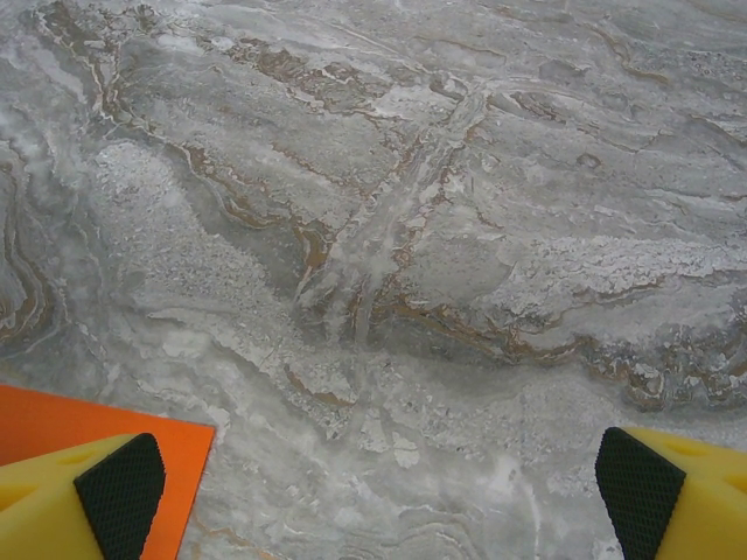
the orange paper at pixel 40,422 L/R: left
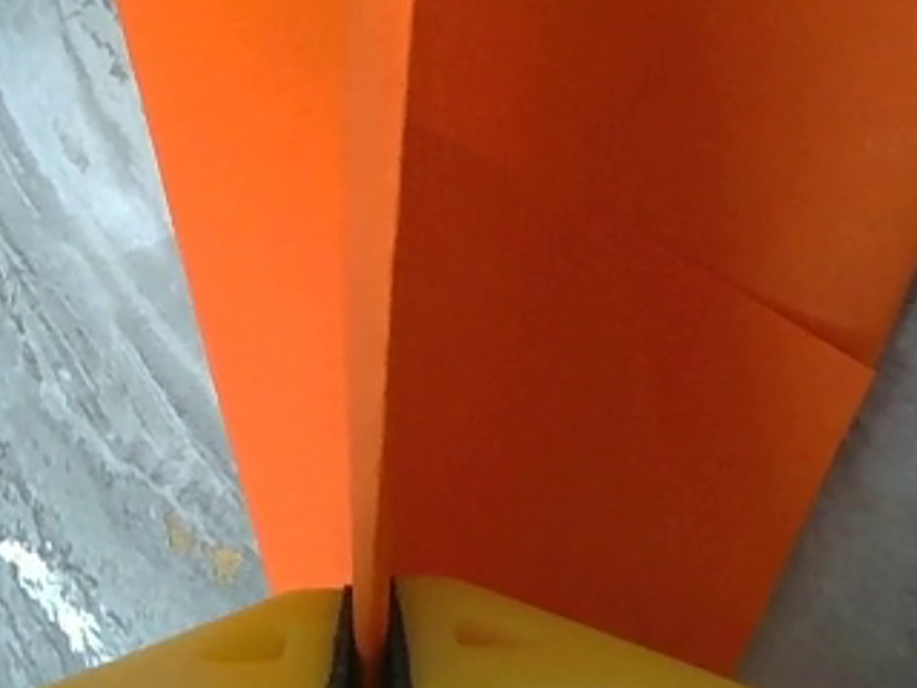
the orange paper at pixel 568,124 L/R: right
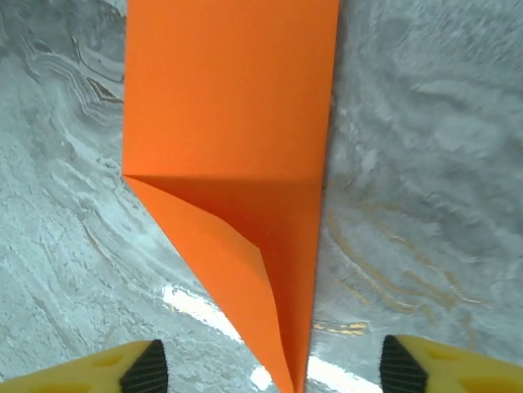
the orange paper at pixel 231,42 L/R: left
